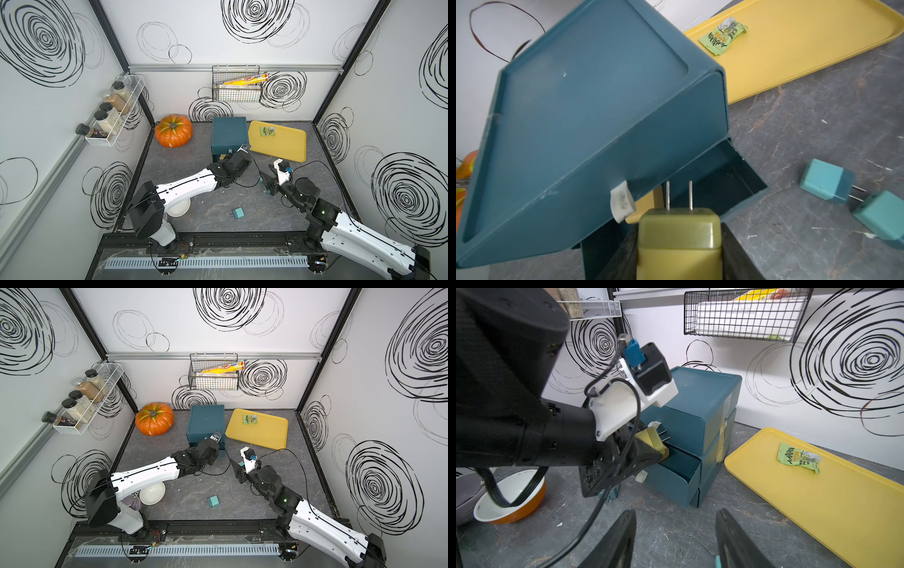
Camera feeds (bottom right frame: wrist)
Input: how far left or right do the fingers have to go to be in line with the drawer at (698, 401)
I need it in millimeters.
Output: 38 millimeters right
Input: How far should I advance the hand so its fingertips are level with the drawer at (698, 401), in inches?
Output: 7.8 inches
